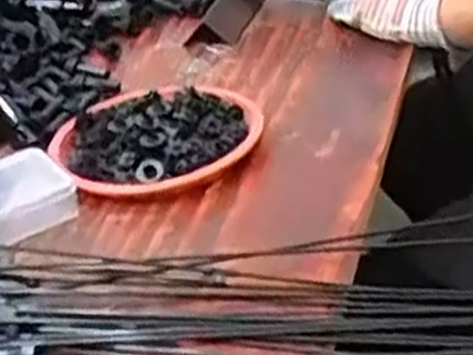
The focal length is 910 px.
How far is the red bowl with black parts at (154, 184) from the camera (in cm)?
69.1
